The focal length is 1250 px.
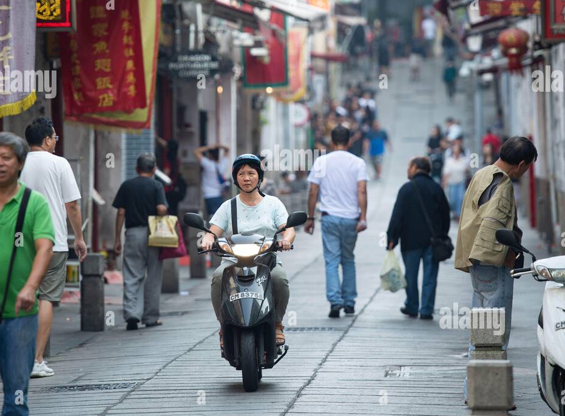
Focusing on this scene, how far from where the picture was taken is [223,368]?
10330 mm

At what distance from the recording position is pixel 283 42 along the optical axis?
26.9m

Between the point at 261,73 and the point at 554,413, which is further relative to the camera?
the point at 261,73

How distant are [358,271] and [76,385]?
32.4 feet

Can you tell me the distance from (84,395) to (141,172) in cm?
472

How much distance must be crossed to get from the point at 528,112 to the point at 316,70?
16702 mm

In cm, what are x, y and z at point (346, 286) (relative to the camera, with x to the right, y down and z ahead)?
(71, 87, 1372)

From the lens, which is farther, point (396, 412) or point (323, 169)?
point (323, 169)

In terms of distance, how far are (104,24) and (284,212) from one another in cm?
667

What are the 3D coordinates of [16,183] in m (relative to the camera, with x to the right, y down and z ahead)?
(-1.43, -0.13, 6.71)

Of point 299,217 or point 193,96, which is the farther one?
point 193,96

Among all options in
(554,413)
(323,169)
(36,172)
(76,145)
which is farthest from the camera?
(76,145)

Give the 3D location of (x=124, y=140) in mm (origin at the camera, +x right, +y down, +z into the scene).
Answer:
(-2655, -1129, 20884)

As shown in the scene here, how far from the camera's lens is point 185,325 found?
1340cm

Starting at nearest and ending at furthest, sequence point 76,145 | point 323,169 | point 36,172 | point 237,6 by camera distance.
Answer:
point 36,172
point 323,169
point 76,145
point 237,6

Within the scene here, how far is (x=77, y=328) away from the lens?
13540mm

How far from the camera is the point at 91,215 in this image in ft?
62.6

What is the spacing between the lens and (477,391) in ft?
20.0

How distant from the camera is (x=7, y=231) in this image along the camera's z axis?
6.58 meters

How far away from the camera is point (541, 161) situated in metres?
24.5

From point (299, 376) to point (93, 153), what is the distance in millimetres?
10132

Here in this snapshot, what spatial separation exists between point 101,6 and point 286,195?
14.0 m

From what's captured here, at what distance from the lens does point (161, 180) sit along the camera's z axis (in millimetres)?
18981
